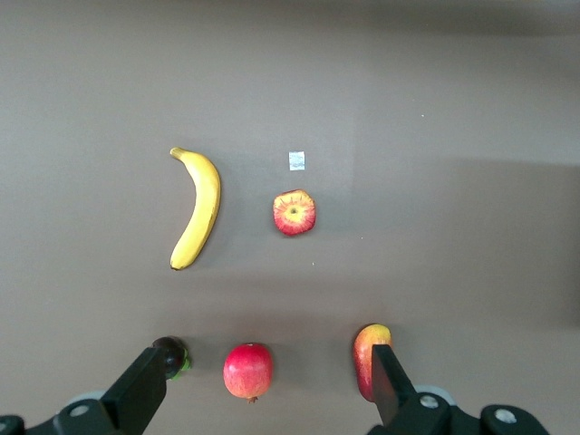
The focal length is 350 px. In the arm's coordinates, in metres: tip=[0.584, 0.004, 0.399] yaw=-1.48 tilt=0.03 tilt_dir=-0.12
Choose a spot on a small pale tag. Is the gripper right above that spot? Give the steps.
Small pale tag: at (294, 156)
Where the gripper would land: (285, 246)
Offset right in the image ≈ 0.018 m
Offset up in the image ≈ 0.145 m
Image right, in the arm's axes = (cos(yaw), sin(yaw)) = (cos(-1.48), sin(-1.48)) = (0.091, -0.996)
Image up, in the arm's axes = (-sin(yaw), cos(yaw)) = (0.996, 0.091)
Move = offset right × image right + offset up × image up = 0.018 × (0.091, -0.996) + 0.145 × (0.996, 0.091) = (0.146, -0.005) m
Target = tip + move = (0.584, 0.004) + (0.146, -0.005) = (0.730, -0.001) m
Distance to move = √(0.146² + (-0.005)²) = 0.146 m
Lined up (within 0.02 m)? 0.146 ≥ 0.02, so no
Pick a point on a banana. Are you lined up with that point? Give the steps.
Banana: at (204, 174)
Where the gripper would land: (285, 246)
Offset right in the image ≈ -0.121 m
Offset up in the image ≈ 0.116 m
Image right, in the arm's axes = (cos(yaw), sin(yaw)) = (cos(-1.48), sin(-1.48)) = (0.091, -0.996)
Image up, in the arm's axes = (-sin(yaw), cos(yaw)) = (0.996, 0.091)
Move = offset right × image right + offset up × image up = -0.121 × (0.091, -0.996) + 0.116 × (0.996, 0.091) = (0.105, 0.131) m
Target = tip + move = (0.584, 0.004) + (0.105, 0.131) = (0.689, 0.135) m
Distance to move = √(0.105² + 0.131²) = 0.168 m
Lined up (within 0.02 m)? 0.168 ≥ 0.02, so no
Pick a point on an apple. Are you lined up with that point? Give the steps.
Apple: at (373, 334)
Where the gripper would land: (285, 246)
Offset right in the image ≈ 0.133 m
Offset up in the image ≈ -0.135 m
Image right, in the arm's axes = (cos(yaw), sin(yaw)) = (cos(-1.48), sin(-1.48)) = (0.091, -0.996)
Image up, in the arm's axes = (-sin(yaw), cos(yaw)) = (0.996, 0.091)
Move = offset right × image right + offset up × image up = 0.133 × (0.091, -0.996) + (-0.135) × (0.996, 0.091) = (-0.122, -0.145) m
Target = tip + move = (0.584, 0.004) + (-0.122, -0.145) = (0.462, -0.141) m
Distance to move = √((-0.122)² + (-0.145)²) = 0.189 m
Lined up (within 0.02 m)? 0.189 ≥ 0.02, so no
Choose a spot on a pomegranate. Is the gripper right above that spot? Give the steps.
Pomegranate: at (248, 366)
Where the gripper would land: (285, 246)
Offset right in the image ≈ -0.057 m
Offset up in the image ≈ -0.169 m
Image right, in the arm's axes = (cos(yaw), sin(yaw)) = (cos(-1.48), sin(-1.48)) = (0.091, -0.996)
Image up, in the arm's axes = (-sin(yaw), cos(yaw)) = (0.996, 0.091)
Move = offset right × image right + offset up × image up = -0.057 × (0.091, -0.996) + (-0.169) × (0.996, 0.091) = (-0.174, 0.041) m
Target = tip + move = (0.584, 0.004) + (-0.174, 0.041) = (0.410, 0.045) m
Distance to move = √((-0.174)² + 0.041²) = 0.179 m
Lined up (within 0.02 m)? 0.179 ≥ 0.02, so no
